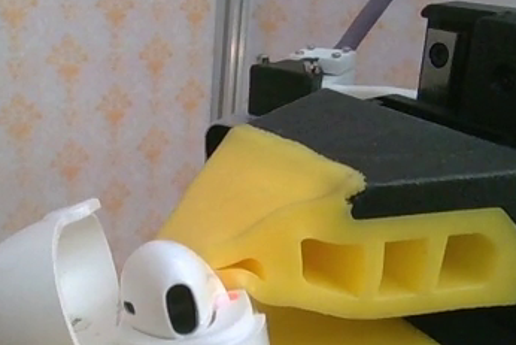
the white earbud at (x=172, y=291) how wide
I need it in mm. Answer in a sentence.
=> In reality, the white earbud at (x=172, y=291) is 12 millimeters wide.
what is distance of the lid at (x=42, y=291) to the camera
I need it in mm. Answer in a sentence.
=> The lid at (x=42, y=291) lies at roughly 68 millimeters from the camera.
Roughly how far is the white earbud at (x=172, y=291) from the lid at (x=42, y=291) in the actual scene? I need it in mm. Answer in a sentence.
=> From the white earbud at (x=172, y=291) to the lid at (x=42, y=291) it is 15 millimeters.
